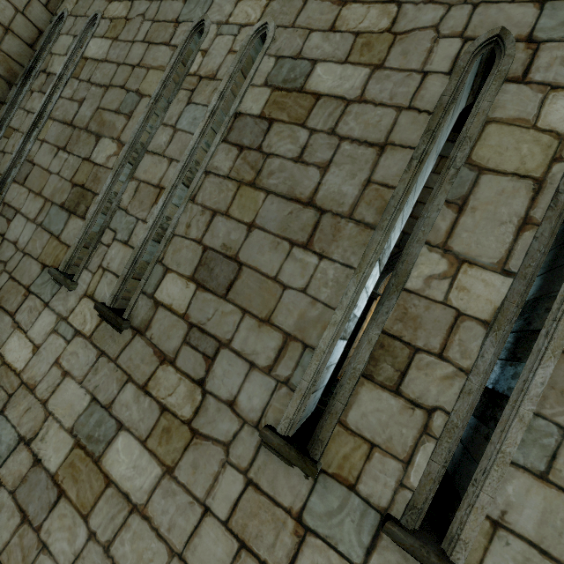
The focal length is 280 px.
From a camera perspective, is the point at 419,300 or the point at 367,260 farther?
the point at 367,260

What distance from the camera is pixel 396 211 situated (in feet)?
7.27

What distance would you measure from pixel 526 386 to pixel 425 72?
8.20 feet

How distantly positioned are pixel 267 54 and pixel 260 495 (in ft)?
13.4

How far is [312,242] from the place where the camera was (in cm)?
239

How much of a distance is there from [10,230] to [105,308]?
95.8 inches

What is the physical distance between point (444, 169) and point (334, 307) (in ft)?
4.47

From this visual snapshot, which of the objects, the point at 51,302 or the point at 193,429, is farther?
the point at 51,302

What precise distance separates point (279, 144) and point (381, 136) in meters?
0.93

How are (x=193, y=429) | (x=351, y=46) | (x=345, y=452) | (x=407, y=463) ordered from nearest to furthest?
(x=407, y=463)
(x=345, y=452)
(x=193, y=429)
(x=351, y=46)

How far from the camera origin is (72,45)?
440 cm

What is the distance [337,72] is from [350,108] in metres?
0.44

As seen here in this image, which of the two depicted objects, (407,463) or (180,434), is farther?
(180,434)

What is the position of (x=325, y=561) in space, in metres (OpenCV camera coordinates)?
(0.28, 1.82, 1.83)

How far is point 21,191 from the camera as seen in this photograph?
4.08m

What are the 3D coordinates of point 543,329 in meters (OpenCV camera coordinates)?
(1.65, 0.30, 1.78)

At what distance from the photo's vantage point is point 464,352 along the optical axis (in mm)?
1870

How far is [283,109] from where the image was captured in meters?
2.79

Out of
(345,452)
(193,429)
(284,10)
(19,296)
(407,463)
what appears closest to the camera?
(407,463)

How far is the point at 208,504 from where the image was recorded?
213cm

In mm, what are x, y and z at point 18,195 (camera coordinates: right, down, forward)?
(-3824, -1258, 4086)

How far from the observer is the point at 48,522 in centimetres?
238

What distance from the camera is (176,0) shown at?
3770mm
